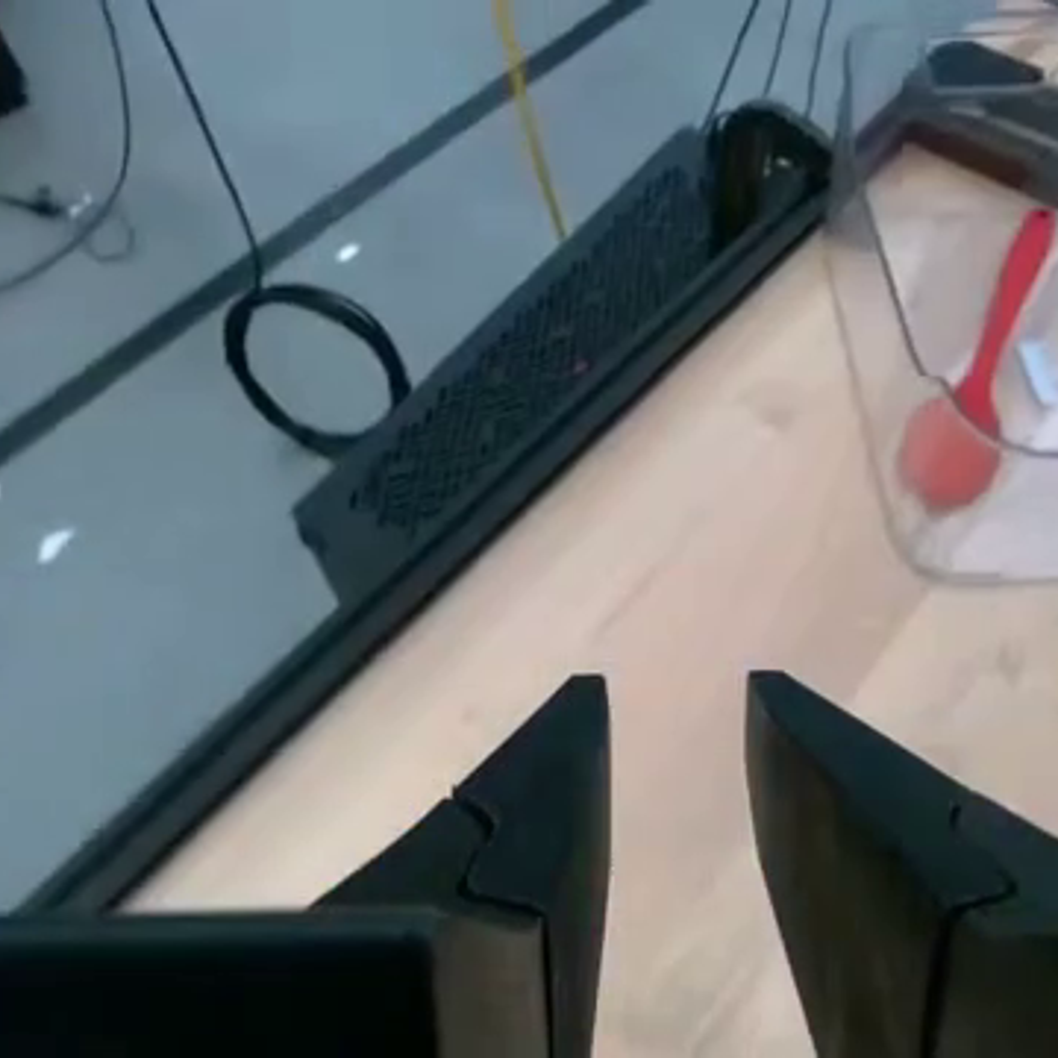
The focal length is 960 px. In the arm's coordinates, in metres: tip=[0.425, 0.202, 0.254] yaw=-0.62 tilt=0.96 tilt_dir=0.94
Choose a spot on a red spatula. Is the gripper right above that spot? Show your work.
Red spatula: at (983, 351)
Spot straight below the gripper: (611, 1028)
Error right in the picture ≈ 0.186 m
Error up in the picture ≈ 0.290 m
Picture right, in the arm's axes = (cos(yaw), sin(yaw)) = (cos(-0.62), sin(-0.62)) = (0.814, -0.581)
Picture up, in the arm's axes = (-sin(yaw), cos(yaw)) = (0.581, 0.814)
Move = error right × picture right + error up × picture up = 0.186 × (0.814, -0.581) + 0.290 × (0.581, 0.814) = (0.320, 0.128) m
Target = tip + move = (0.425, 0.202) + (0.320, 0.128) = (0.745, 0.330) m
Distance to move = √(0.320² + 0.128²) = 0.345 m
Lined up (within 0.02 m)? 0.345 ≥ 0.02, so no
